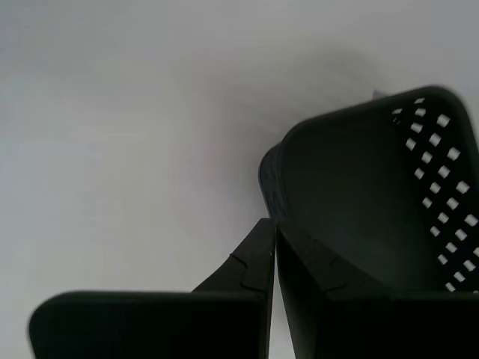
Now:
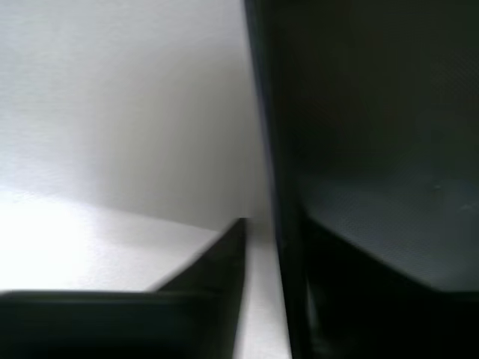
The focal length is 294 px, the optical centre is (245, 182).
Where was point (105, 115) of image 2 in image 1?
[231, 213]
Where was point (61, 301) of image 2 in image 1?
on the gripper
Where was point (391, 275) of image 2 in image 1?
on the gripper
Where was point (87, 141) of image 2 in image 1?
[222, 225]
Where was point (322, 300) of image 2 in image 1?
on the gripper
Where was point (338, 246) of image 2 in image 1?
on the gripper
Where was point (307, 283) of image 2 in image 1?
on the gripper
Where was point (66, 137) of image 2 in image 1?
[213, 223]
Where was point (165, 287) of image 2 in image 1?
on the gripper
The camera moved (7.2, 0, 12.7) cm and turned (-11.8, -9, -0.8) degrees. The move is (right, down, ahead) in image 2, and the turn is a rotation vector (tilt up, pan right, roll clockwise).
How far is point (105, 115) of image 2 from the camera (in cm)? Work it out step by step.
Same point in image 1: (231, 213)
Lens distortion: small
Corrected for the turn = (231, 213) rotated by (11.8, 9, 0.8) degrees = (277, 152)
Shift in x = 277 - 105 = 172 px
Pixels from centre = 277 - 245 = 32 px
Depth = (focal length × move right - pixels from centre × move ahead) / shift = (294 × 7.2 - 32 × 12.7) / 172 = (2116.8 - 406.4) / 172 = 1710.4 / 172 = 9.9 cm
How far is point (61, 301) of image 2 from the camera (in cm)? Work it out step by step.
Same point in image 1: it moves with the camera, so can't triangulate
Estimated depth ≈ 3.3 cm
